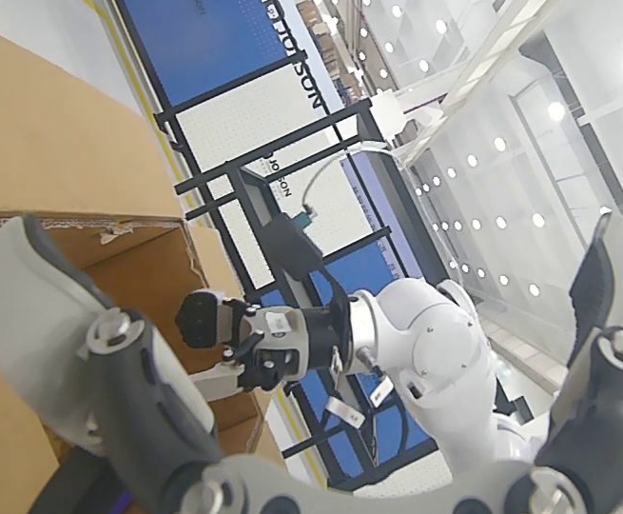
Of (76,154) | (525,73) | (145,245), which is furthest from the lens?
(525,73)

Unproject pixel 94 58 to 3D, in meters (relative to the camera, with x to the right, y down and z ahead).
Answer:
(-1.265, -1.150, 2.684)

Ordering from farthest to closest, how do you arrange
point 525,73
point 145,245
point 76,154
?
point 525,73 → point 145,245 → point 76,154

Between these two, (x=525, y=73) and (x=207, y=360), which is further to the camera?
(x=525, y=73)

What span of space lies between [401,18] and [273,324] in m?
6.459

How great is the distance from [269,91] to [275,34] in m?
0.424

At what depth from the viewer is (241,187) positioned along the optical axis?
1.071m

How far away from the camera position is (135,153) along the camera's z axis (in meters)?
0.441

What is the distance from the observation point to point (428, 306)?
1.442 ft

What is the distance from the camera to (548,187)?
572.5 cm

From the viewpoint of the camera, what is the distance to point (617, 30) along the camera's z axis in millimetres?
4117

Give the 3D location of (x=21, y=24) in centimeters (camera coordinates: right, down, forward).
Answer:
(-128.9, -102.3, 203.4)

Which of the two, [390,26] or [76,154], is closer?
[76,154]

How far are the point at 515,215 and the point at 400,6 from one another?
3410mm

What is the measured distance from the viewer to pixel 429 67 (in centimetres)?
602.5

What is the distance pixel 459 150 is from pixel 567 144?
1631 millimetres

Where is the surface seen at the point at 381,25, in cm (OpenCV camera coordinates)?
(93.8, -318.7, 589.0)

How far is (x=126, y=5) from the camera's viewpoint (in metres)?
3.294

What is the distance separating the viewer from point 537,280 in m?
6.446

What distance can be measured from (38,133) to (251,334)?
0.696 ft

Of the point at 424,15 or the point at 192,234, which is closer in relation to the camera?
the point at 192,234

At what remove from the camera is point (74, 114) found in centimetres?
35.2

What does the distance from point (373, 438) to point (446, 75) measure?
5.671 meters
